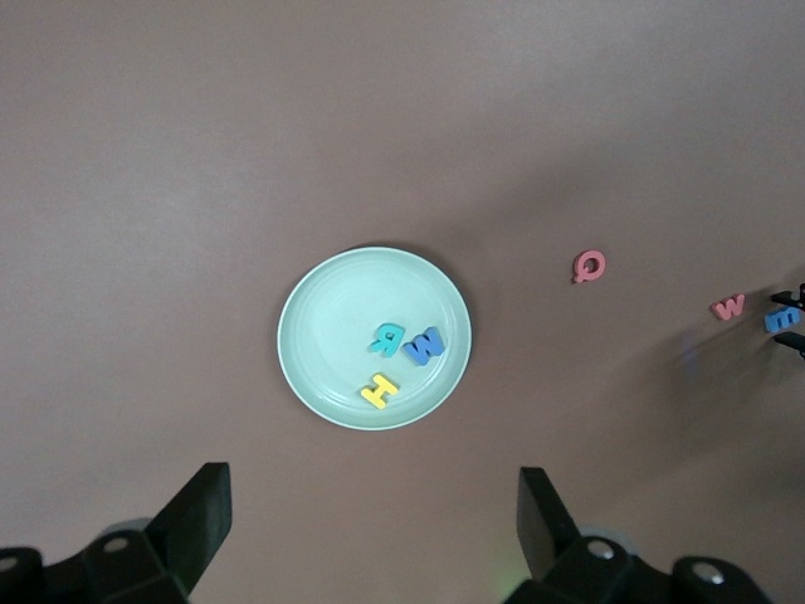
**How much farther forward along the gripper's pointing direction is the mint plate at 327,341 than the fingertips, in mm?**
356 mm

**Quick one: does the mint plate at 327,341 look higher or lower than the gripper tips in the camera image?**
higher

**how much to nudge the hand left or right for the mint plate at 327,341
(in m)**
left 0.074 m

